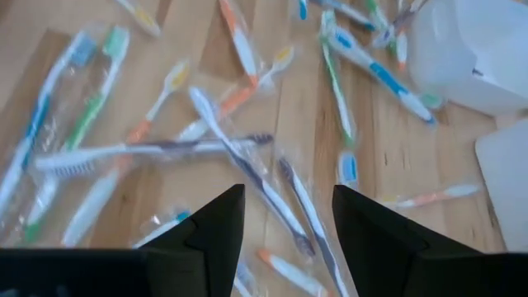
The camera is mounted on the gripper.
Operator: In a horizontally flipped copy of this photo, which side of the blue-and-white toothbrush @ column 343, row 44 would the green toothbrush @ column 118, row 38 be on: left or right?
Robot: Right.
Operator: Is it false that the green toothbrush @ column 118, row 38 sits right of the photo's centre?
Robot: Yes.
